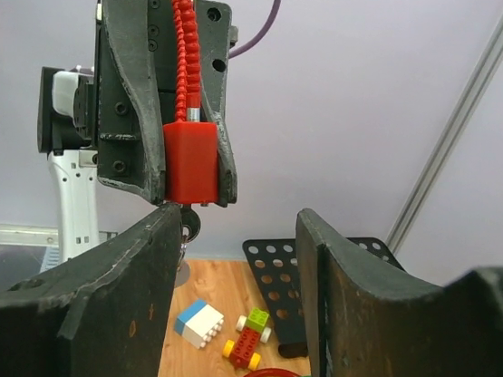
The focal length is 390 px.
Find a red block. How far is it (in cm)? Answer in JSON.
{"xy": [190, 136], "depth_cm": 14.3}
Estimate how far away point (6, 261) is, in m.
0.709
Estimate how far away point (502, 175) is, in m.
0.813
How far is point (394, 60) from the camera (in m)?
0.816
